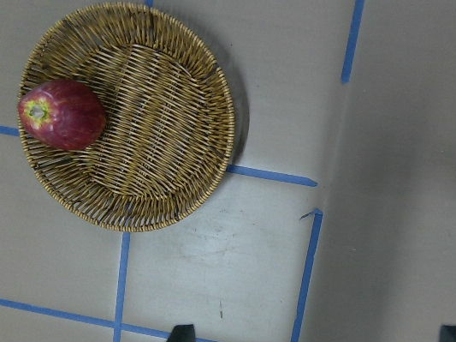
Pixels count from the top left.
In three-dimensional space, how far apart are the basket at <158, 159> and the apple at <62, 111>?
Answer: 4.6 inches.
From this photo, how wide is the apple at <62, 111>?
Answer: 3.1 inches.
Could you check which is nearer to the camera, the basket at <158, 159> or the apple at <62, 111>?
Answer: The apple.
